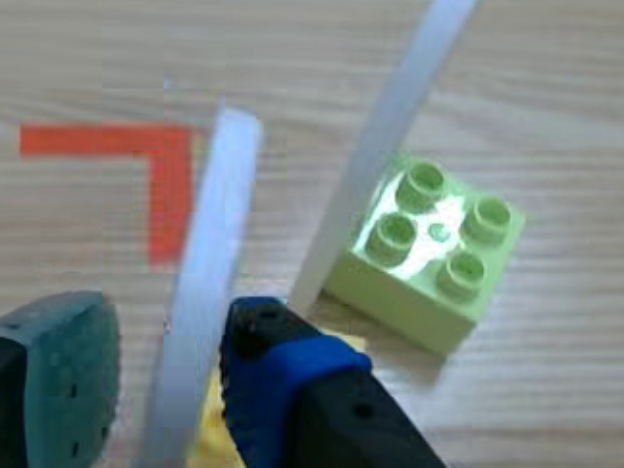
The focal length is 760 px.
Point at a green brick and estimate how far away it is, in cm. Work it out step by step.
Position in the image: (424, 260)
Edge pixels: (388, 325), (467, 186)
Apparent size = √((467 − 388)² + (325 − 186)²) = 160 px
Real size ≈ 3.5 cm
Depth = focal length × real size / apparent size = 760 × 3.5 / 160 = 16.6 cm
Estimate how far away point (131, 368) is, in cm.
16.4
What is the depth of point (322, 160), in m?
0.20
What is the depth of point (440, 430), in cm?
16.5
